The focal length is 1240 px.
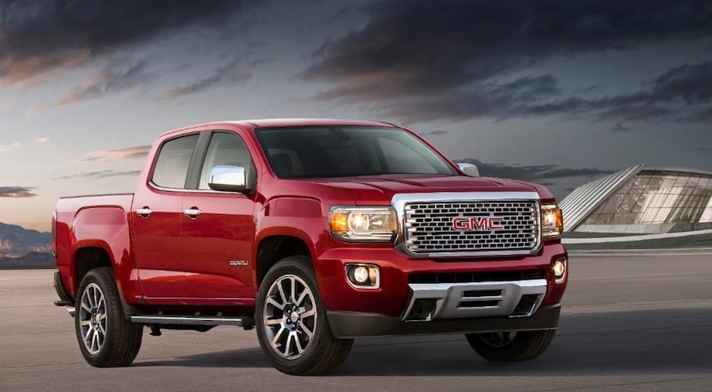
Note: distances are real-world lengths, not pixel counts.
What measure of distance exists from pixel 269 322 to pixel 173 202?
1594 mm

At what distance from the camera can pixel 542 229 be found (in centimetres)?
962

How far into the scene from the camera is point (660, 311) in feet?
52.4

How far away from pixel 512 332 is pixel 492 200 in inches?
62.4

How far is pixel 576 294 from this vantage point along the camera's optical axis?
798 inches

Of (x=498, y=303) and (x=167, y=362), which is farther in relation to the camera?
(x=167, y=362)

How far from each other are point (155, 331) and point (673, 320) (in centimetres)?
637

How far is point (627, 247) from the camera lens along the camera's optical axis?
6636cm

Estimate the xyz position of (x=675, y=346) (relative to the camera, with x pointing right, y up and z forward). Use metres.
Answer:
(2.92, -1.38, 11.38)

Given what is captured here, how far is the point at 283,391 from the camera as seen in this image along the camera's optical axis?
8.59 metres

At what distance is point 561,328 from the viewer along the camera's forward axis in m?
13.7

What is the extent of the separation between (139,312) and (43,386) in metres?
1.76

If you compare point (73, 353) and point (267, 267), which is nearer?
point (267, 267)

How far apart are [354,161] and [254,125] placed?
35.5 inches

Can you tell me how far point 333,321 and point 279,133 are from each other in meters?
2.07

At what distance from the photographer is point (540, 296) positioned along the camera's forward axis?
30.9 feet

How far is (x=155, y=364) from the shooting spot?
1095 centimetres

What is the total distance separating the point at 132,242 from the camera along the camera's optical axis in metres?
10.9

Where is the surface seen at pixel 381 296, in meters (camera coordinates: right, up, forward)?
(0.18, -0.72, 8.89)

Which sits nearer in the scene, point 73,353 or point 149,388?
point 149,388

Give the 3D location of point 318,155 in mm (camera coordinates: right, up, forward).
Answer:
(-310, 339, 10255)
